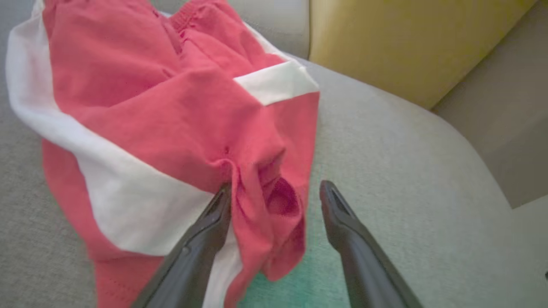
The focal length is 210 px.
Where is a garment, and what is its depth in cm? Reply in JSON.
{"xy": [166, 103], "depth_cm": 9.1}
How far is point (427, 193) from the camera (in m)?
0.213
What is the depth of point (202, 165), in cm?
8.9
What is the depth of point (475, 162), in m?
0.316
